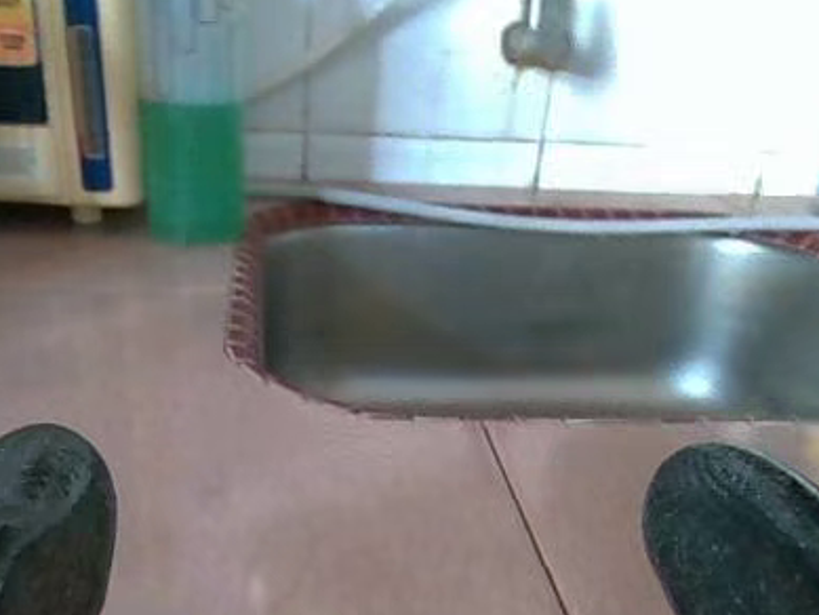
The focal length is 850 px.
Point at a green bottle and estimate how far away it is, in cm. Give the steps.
Location: (192, 85)
Edges: (142, 86), (237, 84)
Apparent size = sqrt((237 - 142)^2 + (86 - 84)^2) = 95 px
True size ≈ 5.3 cm
Distance from the camera = focal length * true size / apparent size = 850 * 5.3 / 95 = 47.4 cm
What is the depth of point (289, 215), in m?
0.598
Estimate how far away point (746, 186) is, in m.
0.714
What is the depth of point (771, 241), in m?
0.621
